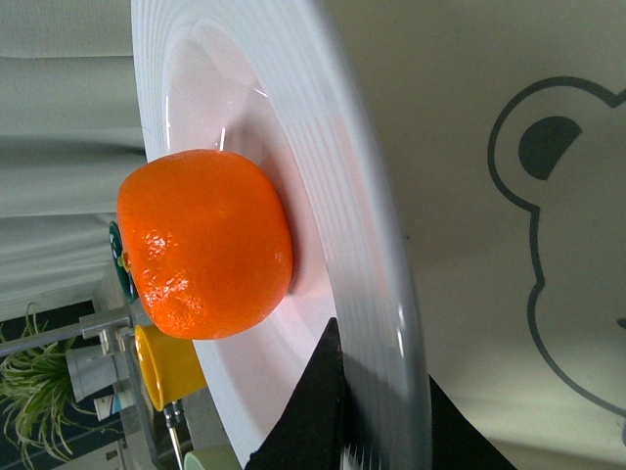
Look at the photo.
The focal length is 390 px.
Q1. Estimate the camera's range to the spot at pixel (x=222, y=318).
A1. 13.3 centimetres.

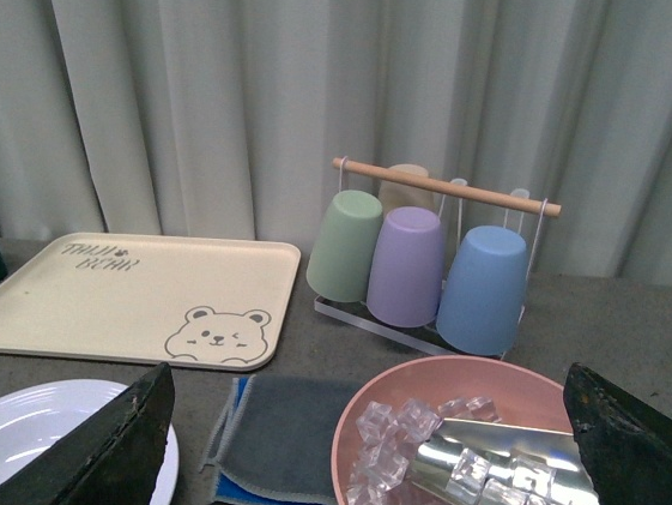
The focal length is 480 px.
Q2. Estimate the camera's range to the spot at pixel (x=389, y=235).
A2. 46.3 centimetres.

